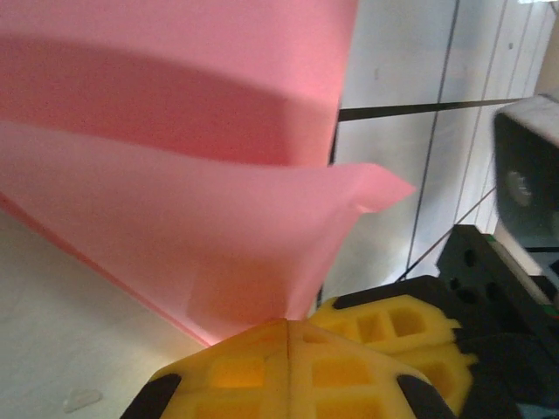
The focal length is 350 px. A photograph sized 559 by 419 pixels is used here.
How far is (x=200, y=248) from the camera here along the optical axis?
0.079 metres

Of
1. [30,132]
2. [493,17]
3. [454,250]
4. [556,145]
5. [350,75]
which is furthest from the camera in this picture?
[493,17]

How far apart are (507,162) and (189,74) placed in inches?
3.17

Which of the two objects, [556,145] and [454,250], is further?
[454,250]

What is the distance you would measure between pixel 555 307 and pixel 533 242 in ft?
0.105

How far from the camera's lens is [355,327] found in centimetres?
11.3

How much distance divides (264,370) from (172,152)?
47mm

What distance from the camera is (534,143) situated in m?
0.076

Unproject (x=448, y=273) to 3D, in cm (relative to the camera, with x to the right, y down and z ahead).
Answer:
(7.0, 2.5, 14.1)

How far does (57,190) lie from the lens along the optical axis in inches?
2.16

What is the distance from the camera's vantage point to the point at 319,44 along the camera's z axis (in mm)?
94

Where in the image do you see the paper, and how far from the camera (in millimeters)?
(175, 218), 72 millimeters

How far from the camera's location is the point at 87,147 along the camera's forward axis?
0.186 ft

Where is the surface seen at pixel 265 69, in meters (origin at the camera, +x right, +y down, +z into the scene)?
(-0.003, -0.034, 0.082)

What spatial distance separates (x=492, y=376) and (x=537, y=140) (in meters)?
0.060

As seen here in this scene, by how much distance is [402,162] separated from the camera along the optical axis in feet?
0.534

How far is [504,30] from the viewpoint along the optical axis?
246 mm

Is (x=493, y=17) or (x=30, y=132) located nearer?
(x=30, y=132)
